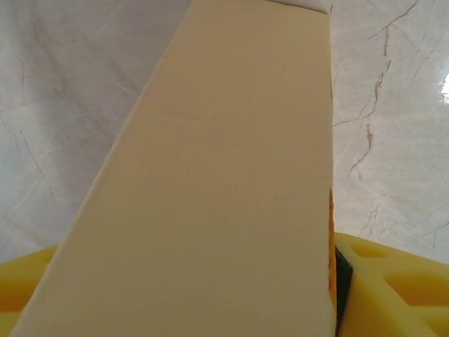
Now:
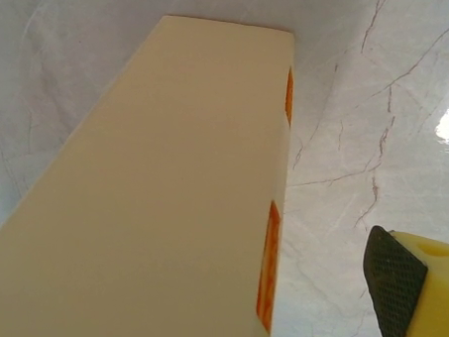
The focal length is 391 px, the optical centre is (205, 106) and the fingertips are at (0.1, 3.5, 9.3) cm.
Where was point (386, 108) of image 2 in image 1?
[382, 52]
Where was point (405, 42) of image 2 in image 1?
out of view
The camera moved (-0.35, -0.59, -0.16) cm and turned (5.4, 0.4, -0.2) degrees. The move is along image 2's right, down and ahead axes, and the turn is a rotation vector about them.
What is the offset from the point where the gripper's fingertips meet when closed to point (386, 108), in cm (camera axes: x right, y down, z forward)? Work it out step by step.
In image 1: (382, 52)
Lens distortion: small
Without the rotation = (382, 52) rotated by (-5.4, -0.4, 0.2) degrees = (377, 90)
Shift in y = 90 - 108 = -18 px
Pixels from centre = 90 - 106 = -16 px
Depth = (focal length * move down - pixels from centre * move ahead) / shift = (391 * (-0.59) - (-16) * (-0.16)) / (-18) = (-230.69 - 2.56) / (-18) = -233.25 / (-18) = 13.0 cm
Right of the camera = (x - centre x) * depth / focal length = (386 - 205) * 13.0 / 391 = 6.0 cm
Down from the camera = (y - centre y) * depth / focal length = (108 - 106) * 13.0 / 391 = 0.1 cm
From the fingertips = (right, down, depth) - fingertips = (6.0, 0.1, 13.0) - (0.1, 3.5, 9.3) = (5.9, -3.4, 3.7) cm
Would the fingertips close on that exact spot? no
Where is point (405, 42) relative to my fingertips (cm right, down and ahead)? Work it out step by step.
In image 1: out of view, so can't triangulate
Estimated depth ≈ 10.9 cm
Right of the camera = (x - centre x) * depth / focal length = (405 - 205) * 10.9 / 391 = 5.6 cm
Down from the camera = (y - centre y) * depth / focal length = (42 - 106) * 10.9 / 391 = -1.8 cm
From the fingertips = (right, down, depth) - fingertips = (5.6, -1.8, 10.9) - (0.1, 3.5, 9.3) = (5.5, -5.3, 1.6) cm
Would the fingertips close on that exact spot? no
